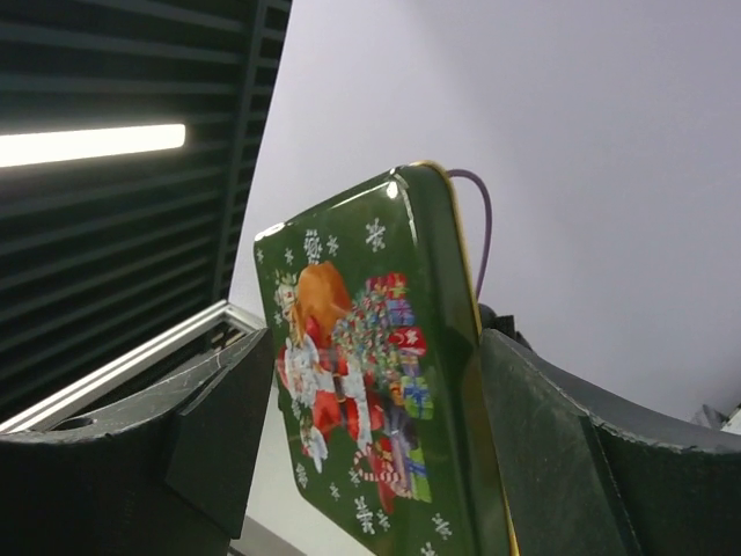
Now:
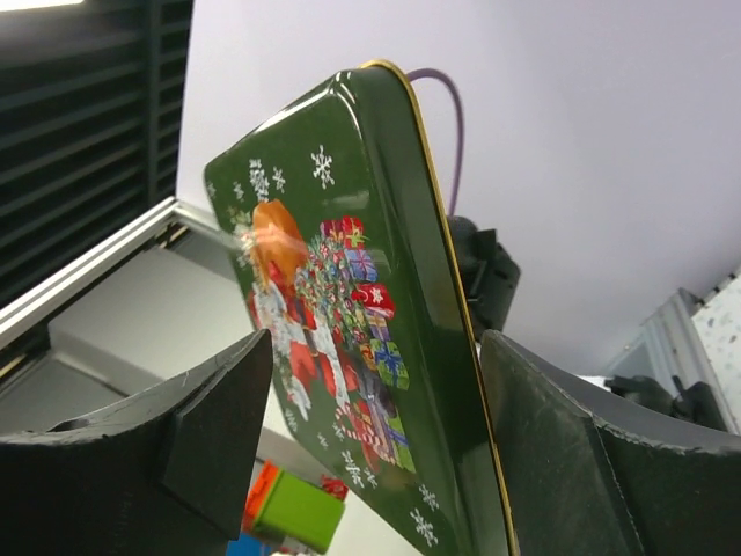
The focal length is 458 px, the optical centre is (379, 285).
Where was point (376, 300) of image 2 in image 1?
moved
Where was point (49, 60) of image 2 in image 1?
[147, 189]
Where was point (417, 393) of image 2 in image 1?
moved
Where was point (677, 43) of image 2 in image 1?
[658, 179]
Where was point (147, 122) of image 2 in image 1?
[219, 239]
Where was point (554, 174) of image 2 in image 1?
[562, 288]
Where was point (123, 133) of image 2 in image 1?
[196, 248]
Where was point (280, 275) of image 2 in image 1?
moved
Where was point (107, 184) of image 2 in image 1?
[175, 291]
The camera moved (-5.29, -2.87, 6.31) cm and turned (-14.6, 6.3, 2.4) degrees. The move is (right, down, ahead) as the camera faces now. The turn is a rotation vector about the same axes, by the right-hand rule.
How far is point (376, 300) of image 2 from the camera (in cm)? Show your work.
Same point in image 1: it moved, so can't triangulate
Depth by eye ≈ 14.2 cm
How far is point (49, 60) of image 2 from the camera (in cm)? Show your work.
Same point in image 1: (147, 189)
Lens distortion: small
Without the rotation = (147, 189) rotated by (14.6, -6.3, -2.4) degrees = (46, 58)
Shift in x = 46 - 49 = -3 px, too small to triangulate
Depth by eye ≈ 221.9 cm
